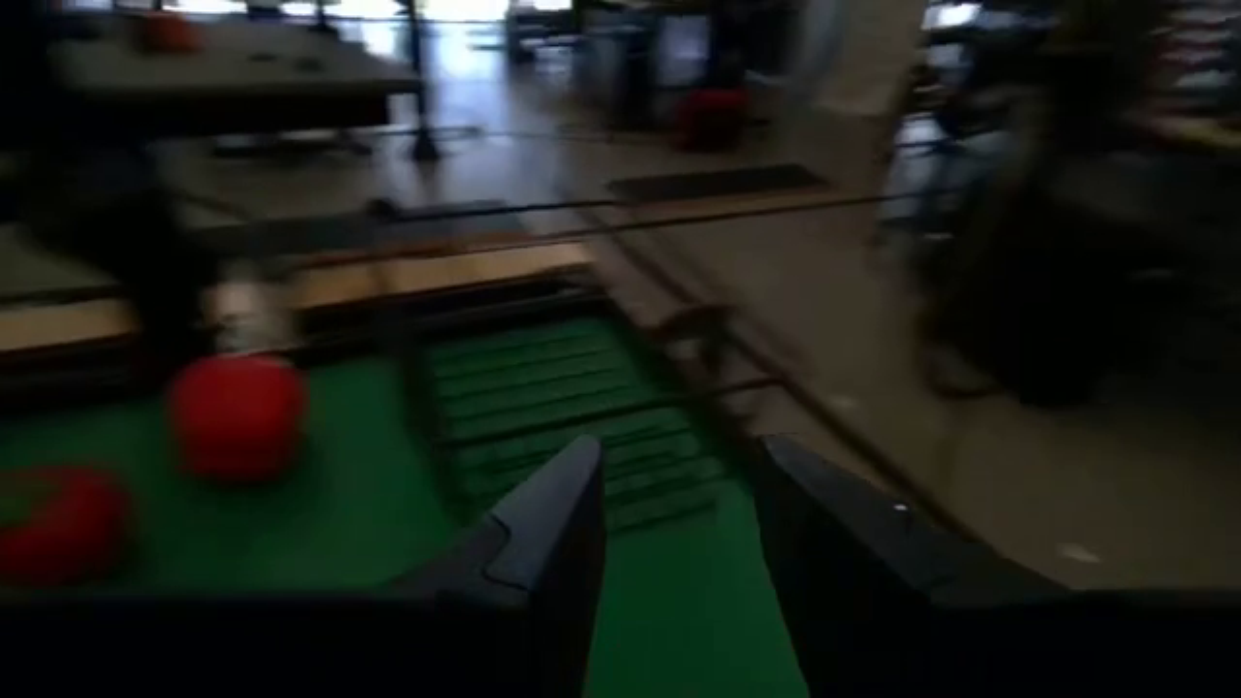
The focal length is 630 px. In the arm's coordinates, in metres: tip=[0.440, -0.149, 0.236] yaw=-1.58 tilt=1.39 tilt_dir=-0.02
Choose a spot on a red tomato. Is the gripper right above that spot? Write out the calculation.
Red tomato: pixel (66, 503)
Going straight down, the gripper lands: below the picture
Gap right in the picture ≈ -0.287 m
Gap up in the picture ≈ 0.150 m
Picture right, in the arm's axes = (cos(yaw), sin(yaw)) = (cos(-1.58), sin(-1.58)) = (-0.009, -1.000)
Picture up, in the arm's axes = (-sin(yaw), cos(yaw)) = (1.000, -0.009)
Move = gap right × picture right + gap up × picture up = -0.287 × (-0.009, -1.000) + 0.150 × (1.000, -0.009) = (0.153, 0.286) m
Target = tip + move = (0.440, -0.149) + (0.153, 0.286) = (0.593, 0.137) m
Length of the move = √(0.153² + 0.286²) = 0.324 m
Lined up (within 0.02 m)? 0.324 ≥ 0.02, so no
